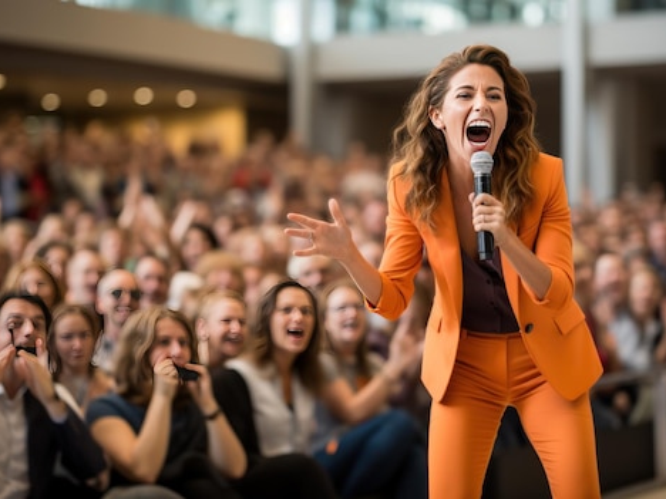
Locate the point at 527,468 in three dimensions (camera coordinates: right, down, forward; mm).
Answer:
(822, 927, 5182)

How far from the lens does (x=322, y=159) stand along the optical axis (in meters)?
13.3

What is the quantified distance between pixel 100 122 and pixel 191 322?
675 inches

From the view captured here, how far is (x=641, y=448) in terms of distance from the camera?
6097 mm

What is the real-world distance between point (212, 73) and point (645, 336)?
399 inches

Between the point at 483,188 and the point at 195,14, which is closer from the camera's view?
the point at 483,188

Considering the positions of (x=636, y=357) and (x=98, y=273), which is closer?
(x=98, y=273)

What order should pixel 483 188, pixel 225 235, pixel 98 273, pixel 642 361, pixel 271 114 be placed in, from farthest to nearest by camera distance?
pixel 271 114
pixel 225 235
pixel 642 361
pixel 98 273
pixel 483 188

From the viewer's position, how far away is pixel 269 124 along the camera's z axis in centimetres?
1904

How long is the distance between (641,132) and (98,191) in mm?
9067

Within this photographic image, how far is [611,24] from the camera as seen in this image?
15.4 m

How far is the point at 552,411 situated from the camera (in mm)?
2767

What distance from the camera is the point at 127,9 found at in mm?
14351

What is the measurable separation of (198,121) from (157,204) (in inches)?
377

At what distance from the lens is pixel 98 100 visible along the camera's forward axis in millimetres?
18554

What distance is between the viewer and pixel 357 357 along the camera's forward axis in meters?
4.94

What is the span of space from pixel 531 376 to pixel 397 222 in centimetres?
47

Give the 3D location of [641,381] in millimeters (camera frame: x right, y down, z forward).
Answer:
(1521, 653, 6050)

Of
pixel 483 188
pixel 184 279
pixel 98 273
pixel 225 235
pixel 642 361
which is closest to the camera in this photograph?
pixel 483 188

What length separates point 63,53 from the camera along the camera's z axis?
13.9 m

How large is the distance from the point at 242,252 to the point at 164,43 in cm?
858

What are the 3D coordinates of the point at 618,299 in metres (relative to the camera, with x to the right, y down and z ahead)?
(1.54, 0.27, 6.62)

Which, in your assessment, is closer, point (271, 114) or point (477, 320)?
point (477, 320)
